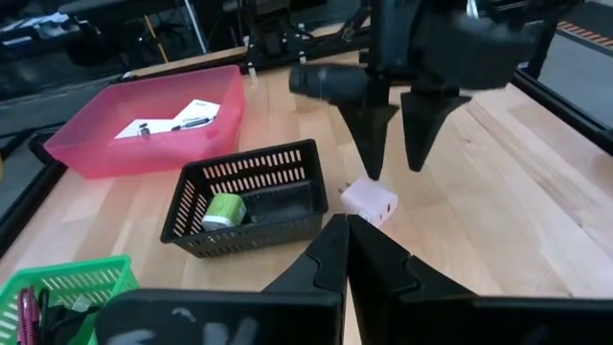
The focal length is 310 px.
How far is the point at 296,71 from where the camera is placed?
8.76 inches

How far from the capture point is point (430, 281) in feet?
0.202

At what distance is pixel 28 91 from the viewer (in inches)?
123.33

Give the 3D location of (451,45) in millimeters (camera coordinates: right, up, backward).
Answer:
(91, 83, -196)

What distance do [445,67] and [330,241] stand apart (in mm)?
172

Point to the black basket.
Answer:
(243, 195)

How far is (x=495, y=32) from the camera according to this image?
186 millimetres

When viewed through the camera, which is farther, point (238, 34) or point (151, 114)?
point (238, 34)

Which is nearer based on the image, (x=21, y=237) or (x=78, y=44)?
(x=21, y=237)

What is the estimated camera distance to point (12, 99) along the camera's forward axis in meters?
3.176

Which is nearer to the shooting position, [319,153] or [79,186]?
[319,153]

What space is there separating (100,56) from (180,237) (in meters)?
2.806

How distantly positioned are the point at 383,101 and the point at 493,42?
0.078 metres

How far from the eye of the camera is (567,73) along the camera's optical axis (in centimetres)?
196.6

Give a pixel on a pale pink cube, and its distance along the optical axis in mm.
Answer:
(370, 200), 306 mm

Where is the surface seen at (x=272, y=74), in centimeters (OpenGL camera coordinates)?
(-7.5, 20.8, -63.3)

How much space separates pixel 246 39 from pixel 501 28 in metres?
0.684

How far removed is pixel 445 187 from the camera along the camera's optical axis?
336 mm

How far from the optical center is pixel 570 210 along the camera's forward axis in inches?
11.40
